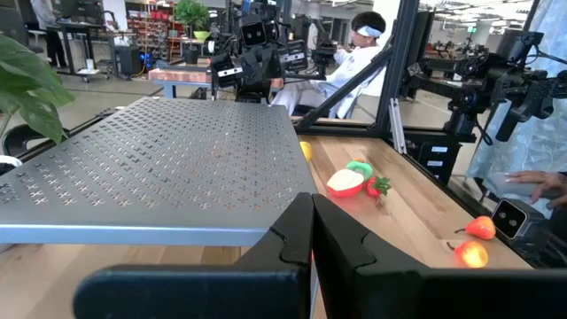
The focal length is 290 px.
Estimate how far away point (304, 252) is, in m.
0.065
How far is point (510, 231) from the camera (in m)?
0.406
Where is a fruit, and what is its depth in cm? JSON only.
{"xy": [345, 182], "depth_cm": 49.6}
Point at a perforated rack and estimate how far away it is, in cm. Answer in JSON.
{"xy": [183, 173], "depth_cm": 22.9}
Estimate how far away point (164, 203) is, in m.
0.190
